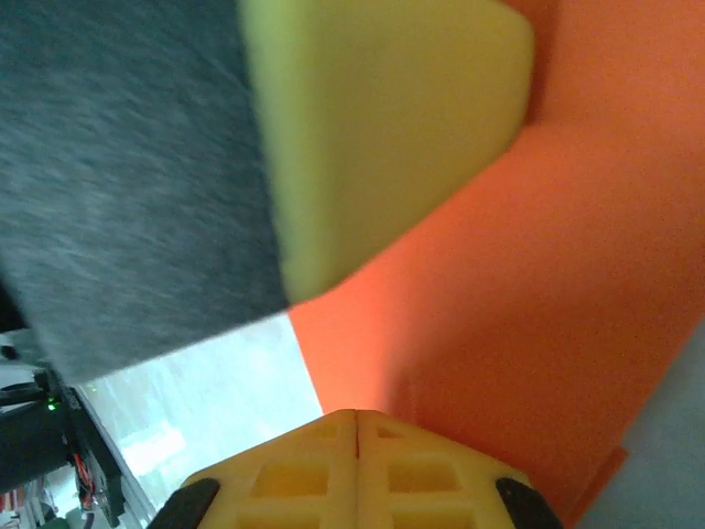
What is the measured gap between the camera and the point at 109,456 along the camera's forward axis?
1.083ft

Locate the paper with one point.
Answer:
[551,277]

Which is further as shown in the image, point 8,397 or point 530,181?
point 8,397

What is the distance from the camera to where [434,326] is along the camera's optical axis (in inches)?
3.16

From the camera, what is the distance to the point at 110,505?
13.12 inches

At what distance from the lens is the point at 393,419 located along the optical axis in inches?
3.32

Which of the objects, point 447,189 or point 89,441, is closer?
point 447,189

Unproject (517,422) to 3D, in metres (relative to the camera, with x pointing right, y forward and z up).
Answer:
(0.028, 0.073, -0.026)

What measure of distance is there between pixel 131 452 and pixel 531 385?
28.7 cm

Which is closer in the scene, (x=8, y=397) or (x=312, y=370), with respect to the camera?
(x=312, y=370)

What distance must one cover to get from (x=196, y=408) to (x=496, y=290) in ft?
0.491

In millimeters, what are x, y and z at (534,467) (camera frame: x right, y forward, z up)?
(31, 73, -34)

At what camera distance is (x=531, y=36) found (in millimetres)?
52

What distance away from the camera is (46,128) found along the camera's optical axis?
0.036 meters

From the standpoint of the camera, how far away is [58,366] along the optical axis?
0.050 meters

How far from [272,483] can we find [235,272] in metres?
0.044

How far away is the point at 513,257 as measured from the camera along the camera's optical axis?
0.068 metres

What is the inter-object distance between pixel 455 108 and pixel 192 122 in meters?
0.028
